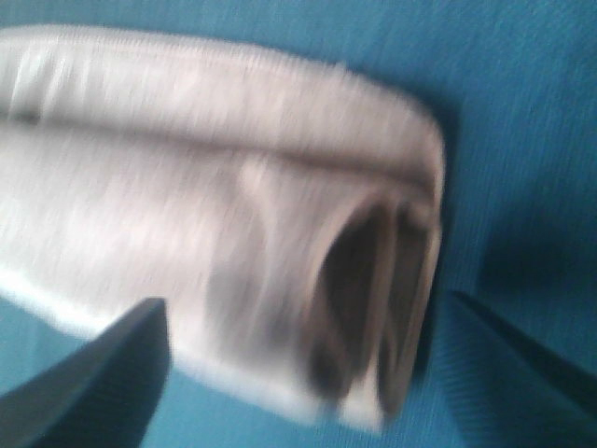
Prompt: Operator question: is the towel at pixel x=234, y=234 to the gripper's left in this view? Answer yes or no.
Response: Yes.

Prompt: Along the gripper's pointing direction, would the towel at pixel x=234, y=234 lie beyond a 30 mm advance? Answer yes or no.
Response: No.

